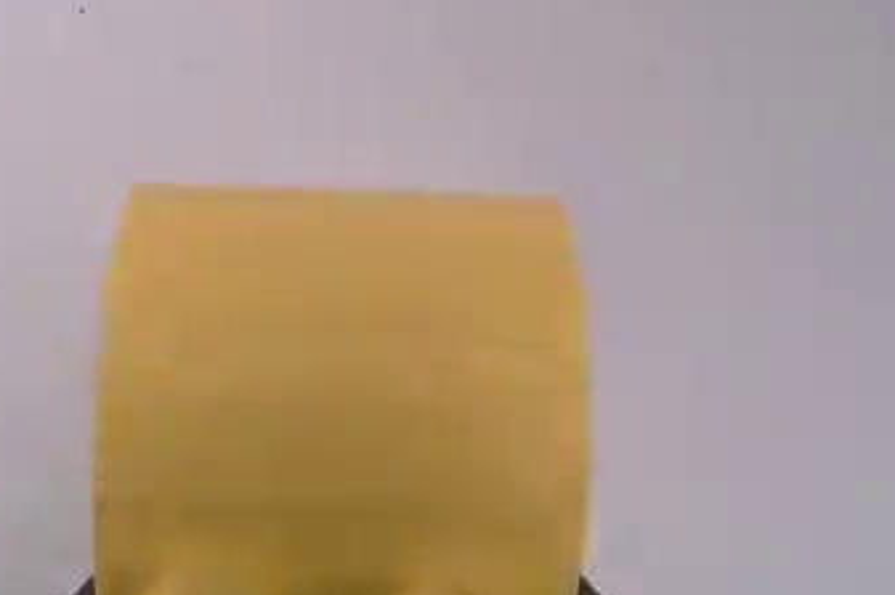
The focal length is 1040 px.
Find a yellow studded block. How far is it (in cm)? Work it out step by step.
Pixel: (341, 399)
Endpoints: (96, 525), (582, 525)
Span in the image = 582 − 96 = 486 px
Real span ≈ 3.3 cm
Distance = focal length × real span / span in the image = 1040 × 3.3 / 486 = 7.1 cm
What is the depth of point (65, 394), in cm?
19.9
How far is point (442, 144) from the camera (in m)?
0.212
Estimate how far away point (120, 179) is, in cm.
20.8
